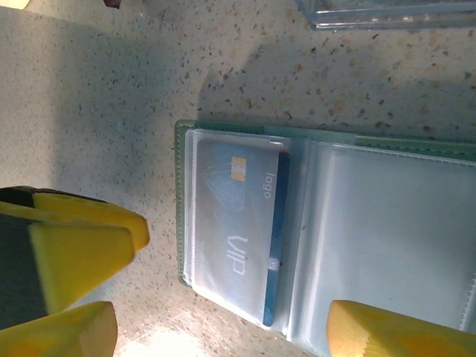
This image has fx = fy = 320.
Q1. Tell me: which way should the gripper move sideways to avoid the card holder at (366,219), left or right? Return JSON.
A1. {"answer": "left"}

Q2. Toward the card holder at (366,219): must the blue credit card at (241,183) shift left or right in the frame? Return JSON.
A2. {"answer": "right"}

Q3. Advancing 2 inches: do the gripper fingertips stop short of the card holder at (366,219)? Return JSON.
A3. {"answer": false}

